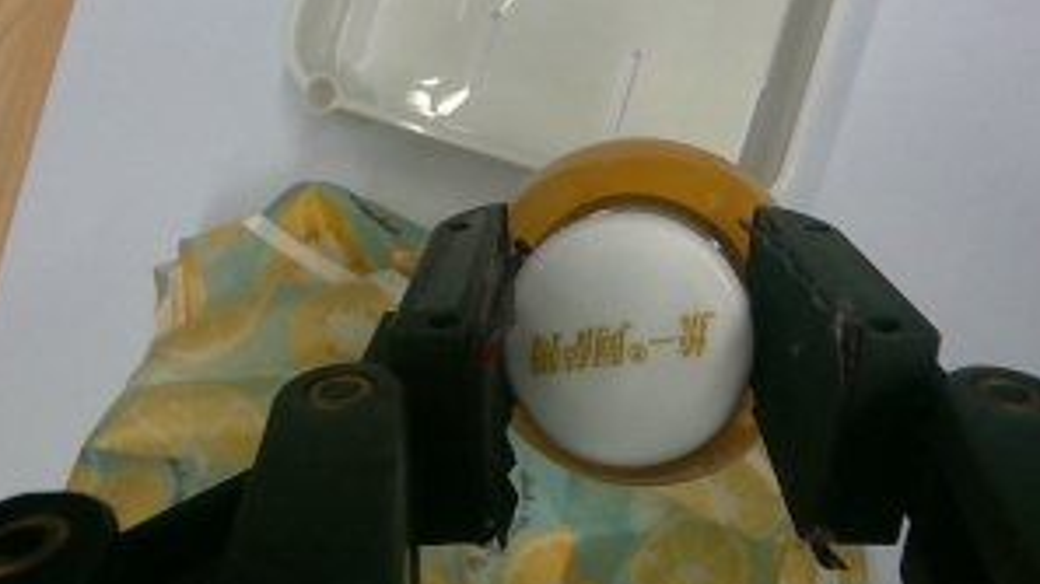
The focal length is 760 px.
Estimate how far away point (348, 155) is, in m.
0.342
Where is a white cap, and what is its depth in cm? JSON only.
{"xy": [628, 337], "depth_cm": 9.6}
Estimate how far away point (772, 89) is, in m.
0.312
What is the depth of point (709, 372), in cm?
9.6
